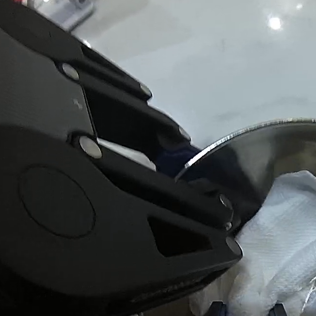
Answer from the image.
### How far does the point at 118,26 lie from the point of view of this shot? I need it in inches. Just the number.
12.9

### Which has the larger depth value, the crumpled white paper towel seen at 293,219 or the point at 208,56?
point at 208,56

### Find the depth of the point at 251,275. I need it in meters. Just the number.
0.128

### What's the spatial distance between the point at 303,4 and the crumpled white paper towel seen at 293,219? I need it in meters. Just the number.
0.206

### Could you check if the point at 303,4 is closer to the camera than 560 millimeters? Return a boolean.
True

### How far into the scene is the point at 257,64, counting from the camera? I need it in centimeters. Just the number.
24.8

